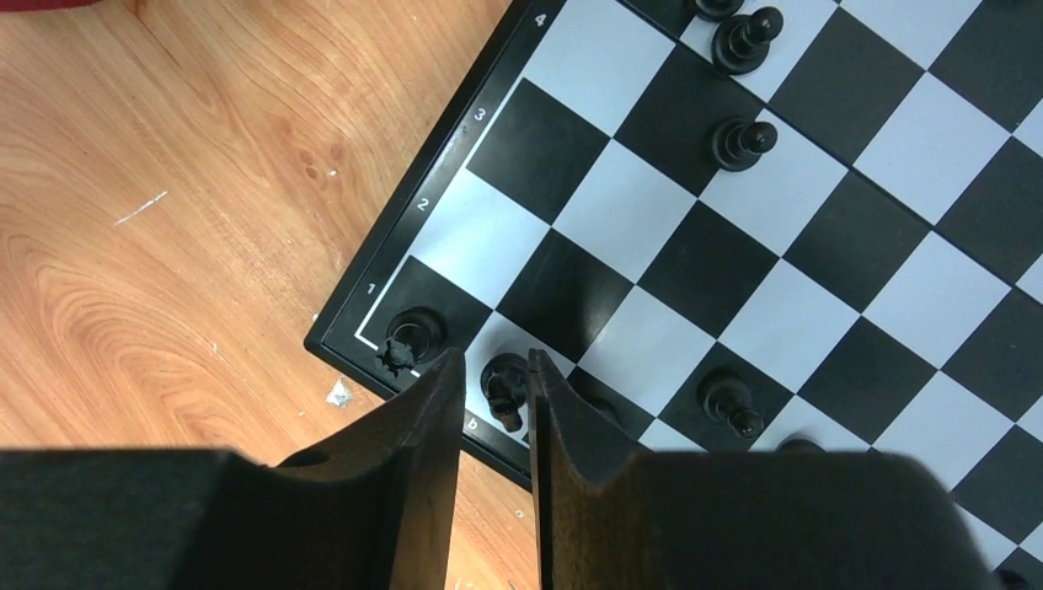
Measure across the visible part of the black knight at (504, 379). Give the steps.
Physical span ≈ 2.3 cm
Edge pixels: (504, 353), (504, 428)
Span in pixels = 428 − 353 = 75 px
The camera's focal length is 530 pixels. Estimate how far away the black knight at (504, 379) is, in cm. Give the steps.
Distance = focal length × physical span ÷ span in pixels = 530 × 2.3 ÷ 75 = 16.3 cm
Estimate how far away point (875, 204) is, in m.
0.157
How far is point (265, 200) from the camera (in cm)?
18.1
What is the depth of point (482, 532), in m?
0.201
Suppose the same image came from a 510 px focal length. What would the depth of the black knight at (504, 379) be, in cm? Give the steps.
Distance = focal length × physical span ÷ span in pixels = 510 × 2.3 ÷ 75 = 15.6 cm
